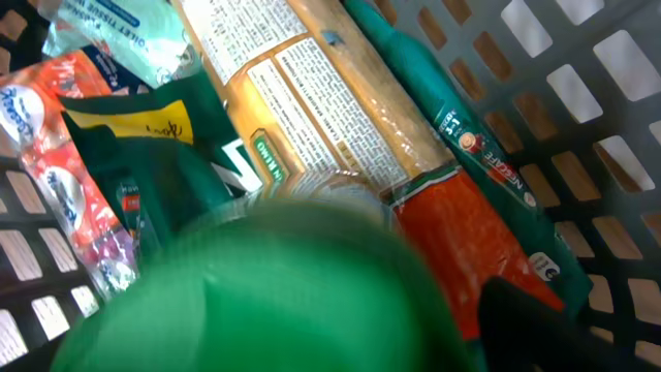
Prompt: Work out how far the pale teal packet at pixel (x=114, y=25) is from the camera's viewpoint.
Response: I'd estimate 19 cm.

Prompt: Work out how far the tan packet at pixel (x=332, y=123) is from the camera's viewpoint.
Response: I'd estimate 15 cm.

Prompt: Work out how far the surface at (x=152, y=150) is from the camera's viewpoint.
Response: I'd estimate 16 cm.

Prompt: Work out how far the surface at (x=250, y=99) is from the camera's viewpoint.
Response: I'd estimate 16 cm.

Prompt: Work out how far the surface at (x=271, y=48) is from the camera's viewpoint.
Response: I'd estimate 16 cm.

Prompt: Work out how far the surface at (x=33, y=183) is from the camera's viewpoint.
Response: I'd estimate 18 cm.

